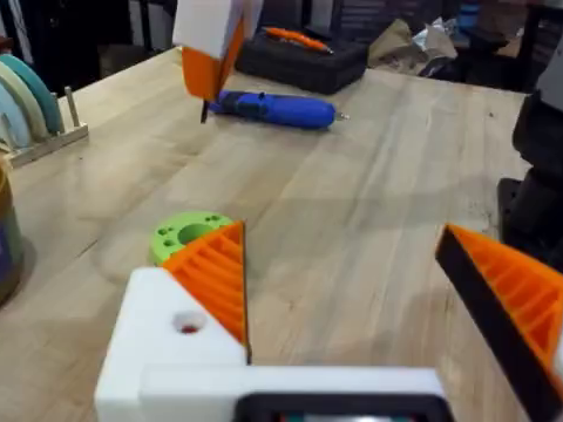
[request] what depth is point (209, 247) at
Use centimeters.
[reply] 16.9 cm.
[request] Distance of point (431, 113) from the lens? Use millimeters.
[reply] 755 mm.
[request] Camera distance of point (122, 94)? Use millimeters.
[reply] 753 mm.
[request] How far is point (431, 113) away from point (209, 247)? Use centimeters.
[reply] 67.4 cm.
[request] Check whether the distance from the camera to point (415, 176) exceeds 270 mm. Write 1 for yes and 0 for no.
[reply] 1
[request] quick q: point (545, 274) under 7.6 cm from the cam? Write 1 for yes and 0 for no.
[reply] 0
